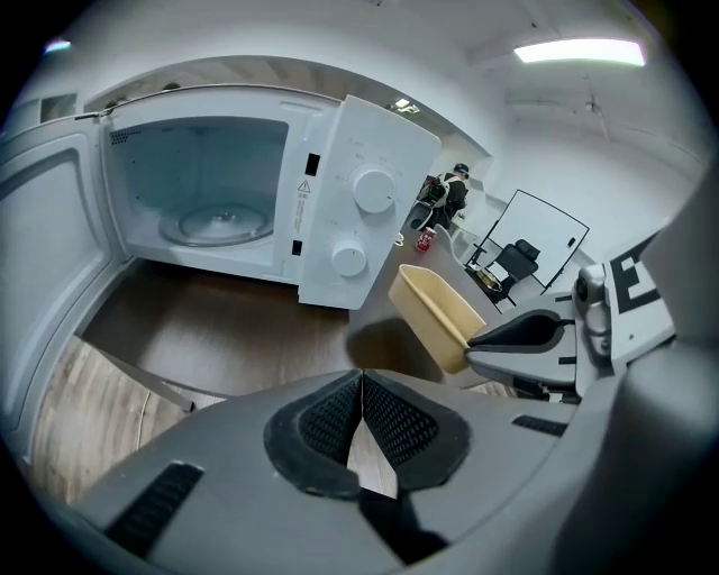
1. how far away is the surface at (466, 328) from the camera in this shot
The distance between the lens and the surface at (466, 328) is 9.5 inches.
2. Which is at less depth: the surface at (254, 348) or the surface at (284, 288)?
Of the surface at (254, 348) and the surface at (284, 288), the camera is closer to the surface at (254, 348).
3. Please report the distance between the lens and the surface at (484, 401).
Seen from the camera, the surface at (484, 401) lies at a depth of 2.0 inches.
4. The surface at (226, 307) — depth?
As far as I can tell, the surface at (226, 307) is 7.8 inches from the camera.
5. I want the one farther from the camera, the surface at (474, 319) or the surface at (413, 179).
Between the surface at (474, 319) and the surface at (413, 179), the greater distance from the camera belongs to the surface at (474, 319).
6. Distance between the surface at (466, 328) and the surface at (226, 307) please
The distance separating the surface at (466, 328) and the surface at (226, 307) is roughly 14.1 inches.
